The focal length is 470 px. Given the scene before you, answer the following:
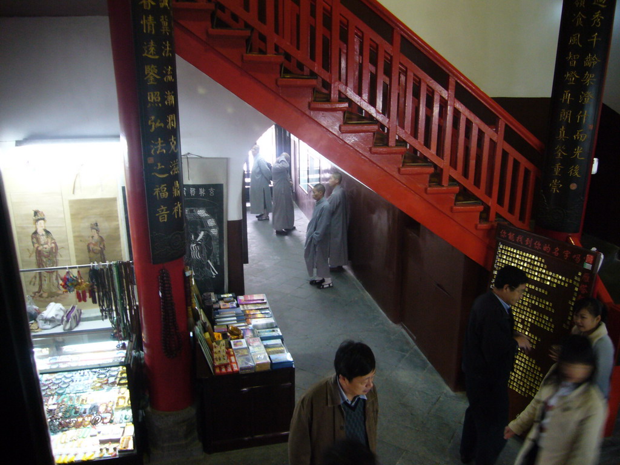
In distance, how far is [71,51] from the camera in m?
4.68

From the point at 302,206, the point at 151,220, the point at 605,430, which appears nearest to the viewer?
the point at 151,220

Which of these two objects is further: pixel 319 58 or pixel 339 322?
pixel 339 322

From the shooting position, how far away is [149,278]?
3.84m

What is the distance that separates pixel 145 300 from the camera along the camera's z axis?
154 inches

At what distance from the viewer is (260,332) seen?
491 cm

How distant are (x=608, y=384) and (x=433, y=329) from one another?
2.27m

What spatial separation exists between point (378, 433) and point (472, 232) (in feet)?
6.92

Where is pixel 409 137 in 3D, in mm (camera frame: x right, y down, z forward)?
(886, -848, 4199)

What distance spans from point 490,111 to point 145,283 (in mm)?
4190

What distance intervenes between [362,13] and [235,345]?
155 inches

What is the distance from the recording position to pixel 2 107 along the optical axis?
4.67 meters

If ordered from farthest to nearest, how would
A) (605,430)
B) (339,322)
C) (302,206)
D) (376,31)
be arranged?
(302,206), (339,322), (376,31), (605,430)

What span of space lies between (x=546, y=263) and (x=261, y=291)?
16.0ft

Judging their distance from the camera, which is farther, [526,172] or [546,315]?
[526,172]

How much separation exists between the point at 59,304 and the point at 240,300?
6.20 ft

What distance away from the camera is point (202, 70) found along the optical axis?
3.91 metres

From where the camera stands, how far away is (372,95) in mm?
5129

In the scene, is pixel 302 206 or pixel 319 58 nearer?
pixel 319 58

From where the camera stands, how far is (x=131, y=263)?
4168mm

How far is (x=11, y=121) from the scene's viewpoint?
4707 mm

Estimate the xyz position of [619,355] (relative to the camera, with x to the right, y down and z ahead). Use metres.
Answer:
(2.72, 1.09, 4.16)

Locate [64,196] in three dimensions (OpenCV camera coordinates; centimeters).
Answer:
(-251, -37, 482)
